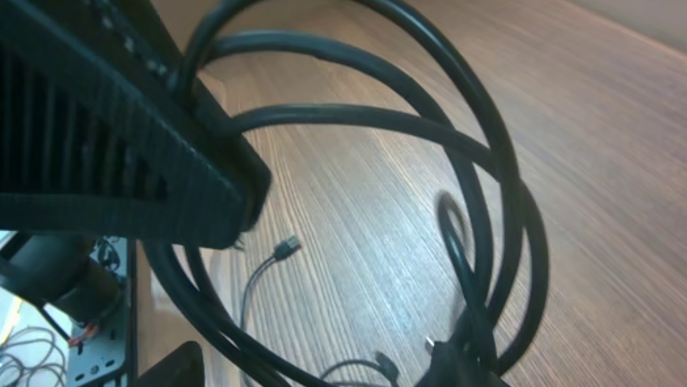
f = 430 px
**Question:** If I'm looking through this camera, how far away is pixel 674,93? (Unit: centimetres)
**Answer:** 50.1 cm

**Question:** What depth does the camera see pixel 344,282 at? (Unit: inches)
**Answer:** 17.5 in

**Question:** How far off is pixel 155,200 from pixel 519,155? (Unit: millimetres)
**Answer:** 485 mm

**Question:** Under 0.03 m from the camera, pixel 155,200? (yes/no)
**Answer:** No

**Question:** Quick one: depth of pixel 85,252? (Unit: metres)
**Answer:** 0.436 m

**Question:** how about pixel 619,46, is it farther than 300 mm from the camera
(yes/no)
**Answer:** Yes

